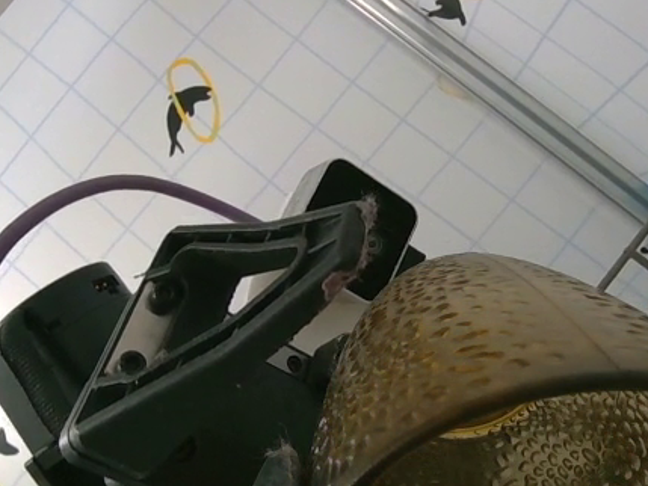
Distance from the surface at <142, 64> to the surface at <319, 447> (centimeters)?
75.2 centimeters
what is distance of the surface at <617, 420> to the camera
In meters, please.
0.120 meters
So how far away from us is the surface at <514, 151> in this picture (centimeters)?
71.7 centimeters
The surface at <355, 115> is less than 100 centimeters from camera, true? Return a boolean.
True
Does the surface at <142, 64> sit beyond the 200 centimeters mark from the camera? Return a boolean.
False
